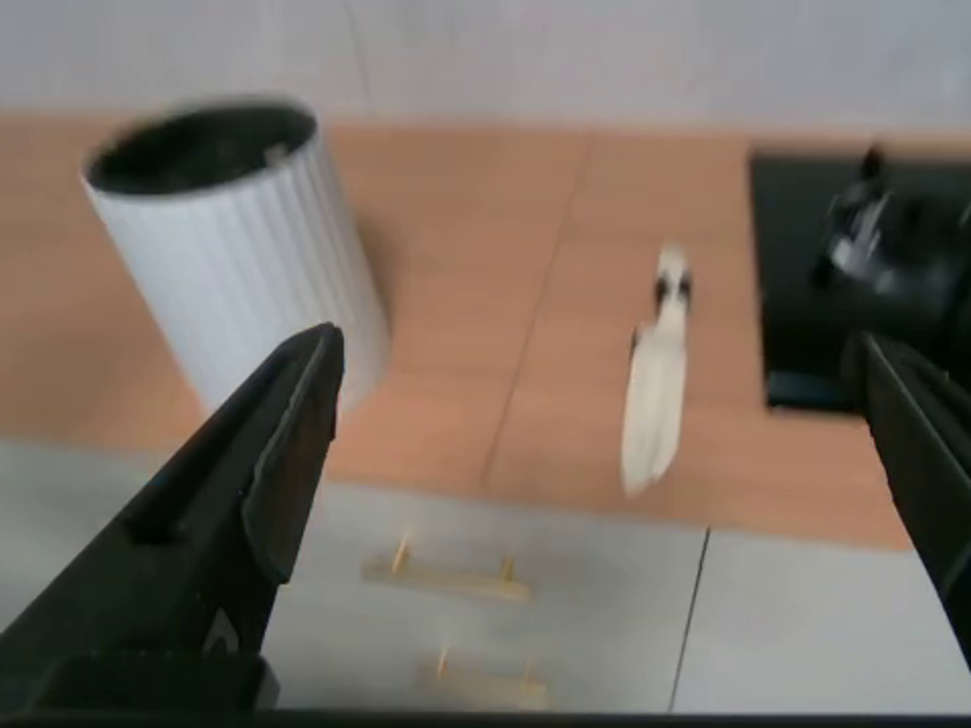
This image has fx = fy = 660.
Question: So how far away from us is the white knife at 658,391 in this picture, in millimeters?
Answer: 499 millimeters

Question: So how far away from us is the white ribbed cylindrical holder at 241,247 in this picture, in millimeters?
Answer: 379 millimeters

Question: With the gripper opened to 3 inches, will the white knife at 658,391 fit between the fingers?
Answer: yes

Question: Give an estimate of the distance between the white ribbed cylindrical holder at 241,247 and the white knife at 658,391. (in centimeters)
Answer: 30.1 centimeters

